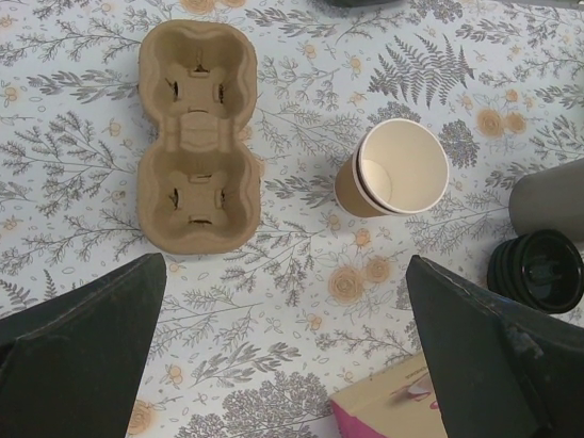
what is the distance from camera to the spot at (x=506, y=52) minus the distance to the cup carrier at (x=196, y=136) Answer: 19.1 cm more distance.
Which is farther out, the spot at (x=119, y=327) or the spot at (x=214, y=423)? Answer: The spot at (x=214, y=423), by depth.
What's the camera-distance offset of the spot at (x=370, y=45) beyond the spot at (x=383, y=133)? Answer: I'd say 11.7 cm.
